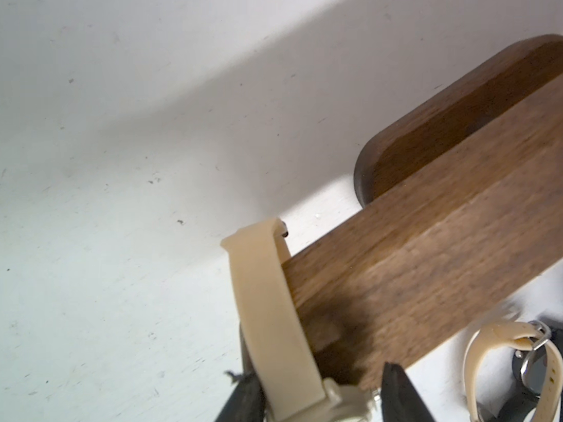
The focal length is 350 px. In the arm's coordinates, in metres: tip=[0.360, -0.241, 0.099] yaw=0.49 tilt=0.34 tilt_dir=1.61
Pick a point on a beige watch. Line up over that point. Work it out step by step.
Beige watch: pixel (519, 336)
Where the gripper would land: (327, 383)
Error right in the image ≈ 0.121 m
Error up in the image ≈ -0.044 m (measured in the arm's xy plane; from this camera angle, the point appears above the landing spot)
Image right, in the arm's axes = (cos(yaw), sin(yaw)) = (cos(0.49), sin(0.49)) = (0.882, 0.471)
Image up, in the arm's axes = (-sin(yaw), cos(yaw)) = (-0.471, 0.882)
Move = error right · image right + error up · image up = 0.121 · (0.882, 0.471) + (-0.044) · (-0.471, 0.882) = (0.127, 0.018) m
Goal = tip + move = (0.360, -0.241) + (0.127, 0.018) = (0.487, -0.223) m
Distance to move = √(0.127² + 0.018²) = 0.128 m
Lined up to begin with (within 0.02 m)? 0.128 ≥ 0.02, so no
